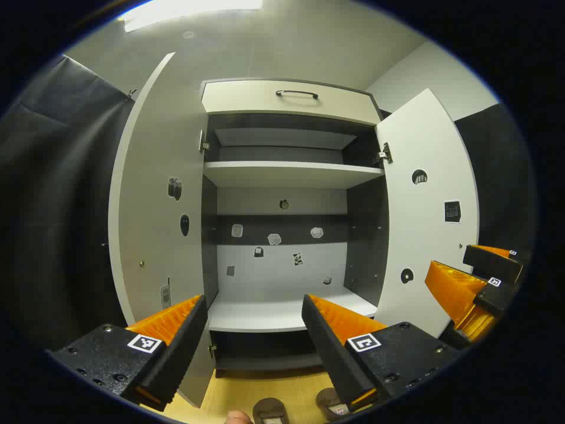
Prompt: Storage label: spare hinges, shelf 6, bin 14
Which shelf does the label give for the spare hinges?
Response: Shelf 6

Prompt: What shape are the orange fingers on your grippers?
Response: They are wedge-shaped, tapering toward the tip.

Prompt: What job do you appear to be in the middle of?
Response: I seem to be working with an open cabinet, perhaps opening or closing its doors.

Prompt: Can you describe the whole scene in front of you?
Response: I'm facing a pale cabinet with both doors swung open, showing dark and white surfaces and mostly empty shelves. Small stickers are scattered over its back panel and doors. Black gripper parts with orange fingers and printed markers show in the lower part of the view, and someone's shoes are visible on the floor.

Prompt: Seen from the camera, which is farther off, the point near (290,176) or the spot at (178,154)?
Response: the point near (290,176)

